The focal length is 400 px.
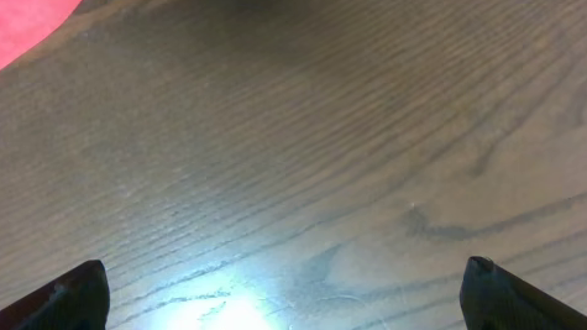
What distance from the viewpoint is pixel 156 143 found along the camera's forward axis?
24.1 cm

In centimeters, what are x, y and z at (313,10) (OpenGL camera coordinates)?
(1.2, 9.5, -24.3)

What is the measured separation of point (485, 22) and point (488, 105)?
53mm

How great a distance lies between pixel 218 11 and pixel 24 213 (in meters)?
0.169

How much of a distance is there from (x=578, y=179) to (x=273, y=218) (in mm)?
201

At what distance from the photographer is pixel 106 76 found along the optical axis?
0.771 ft

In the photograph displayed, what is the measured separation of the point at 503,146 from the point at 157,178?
21.9 centimetres

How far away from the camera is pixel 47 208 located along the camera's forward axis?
237 millimetres

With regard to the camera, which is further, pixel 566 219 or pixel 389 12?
pixel 566 219

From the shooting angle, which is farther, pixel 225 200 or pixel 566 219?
pixel 566 219

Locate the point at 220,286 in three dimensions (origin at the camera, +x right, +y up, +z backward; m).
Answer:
(-0.045, -0.075, -0.250)

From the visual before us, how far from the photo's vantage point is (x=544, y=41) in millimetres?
258

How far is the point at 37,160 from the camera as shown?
23.5cm

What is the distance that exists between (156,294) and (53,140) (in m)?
0.112

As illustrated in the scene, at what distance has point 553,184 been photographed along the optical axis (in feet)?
0.871

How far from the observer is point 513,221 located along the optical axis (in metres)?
0.265

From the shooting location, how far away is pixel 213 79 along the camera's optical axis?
0.241m

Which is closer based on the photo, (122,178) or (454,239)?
(122,178)

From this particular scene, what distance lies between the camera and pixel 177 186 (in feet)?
0.799

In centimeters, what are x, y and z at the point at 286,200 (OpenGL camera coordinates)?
(-0.5, -2.2, -25.0)

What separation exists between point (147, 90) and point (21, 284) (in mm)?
140
